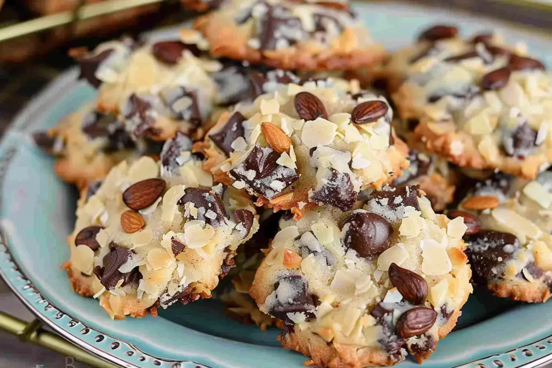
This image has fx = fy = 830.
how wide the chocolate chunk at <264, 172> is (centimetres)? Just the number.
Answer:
2
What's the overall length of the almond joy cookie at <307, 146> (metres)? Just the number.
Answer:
0.07
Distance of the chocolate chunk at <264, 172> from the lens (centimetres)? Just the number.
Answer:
30
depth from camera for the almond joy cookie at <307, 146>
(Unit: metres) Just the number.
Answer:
0.31
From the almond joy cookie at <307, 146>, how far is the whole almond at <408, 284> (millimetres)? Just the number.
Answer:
62
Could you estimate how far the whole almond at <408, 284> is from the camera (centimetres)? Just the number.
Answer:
29
